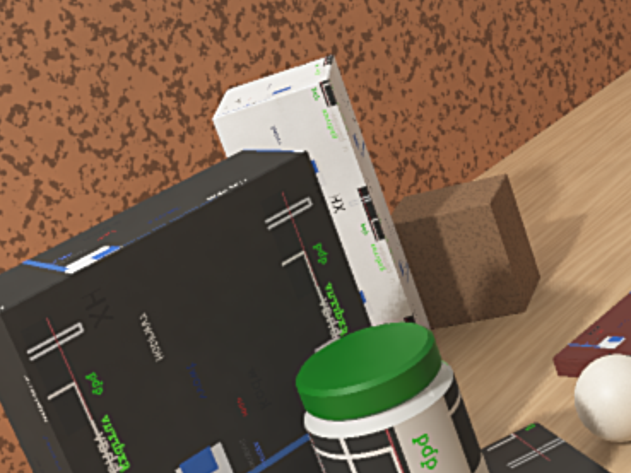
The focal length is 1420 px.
* **closest between the box at x=467, y=251 and the jar at x=407, y=472:** The jar.
* **the spot at x=211, y=221 observed depth:** 61.0 centimeters.
* **lens-to-spot at x=233, y=415 distance:** 62.2 centimeters.
* **which farther the spot at x=9, y=461 vs the spot at x=247, y=243:** The spot at x=9, y=461.
